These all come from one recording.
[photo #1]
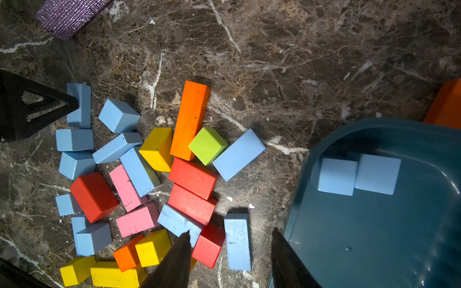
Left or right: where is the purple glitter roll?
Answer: Left.
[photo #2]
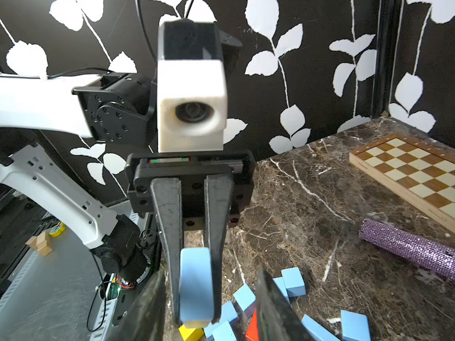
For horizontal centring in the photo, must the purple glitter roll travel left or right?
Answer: Left.
